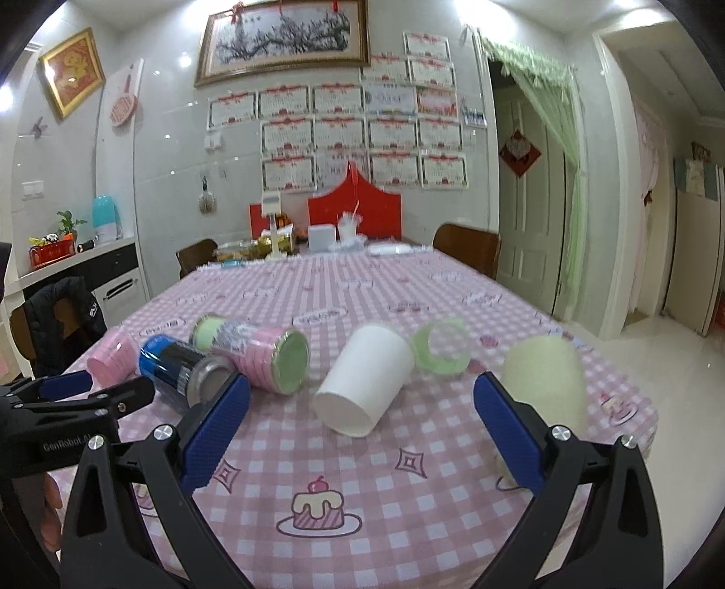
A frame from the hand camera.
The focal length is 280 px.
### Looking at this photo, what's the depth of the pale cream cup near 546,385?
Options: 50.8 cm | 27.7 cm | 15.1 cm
15.1 cm

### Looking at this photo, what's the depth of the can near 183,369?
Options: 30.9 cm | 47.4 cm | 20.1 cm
20.1 cm

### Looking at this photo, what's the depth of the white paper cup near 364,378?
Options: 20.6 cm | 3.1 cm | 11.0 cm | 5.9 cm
20.6 cm

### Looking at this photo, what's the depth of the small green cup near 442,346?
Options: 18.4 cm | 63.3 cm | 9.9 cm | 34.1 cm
34.1 cm

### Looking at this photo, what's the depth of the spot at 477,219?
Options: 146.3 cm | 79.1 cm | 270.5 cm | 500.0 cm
146.3 cm

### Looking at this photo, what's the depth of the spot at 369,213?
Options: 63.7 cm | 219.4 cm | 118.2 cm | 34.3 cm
118.2 cm

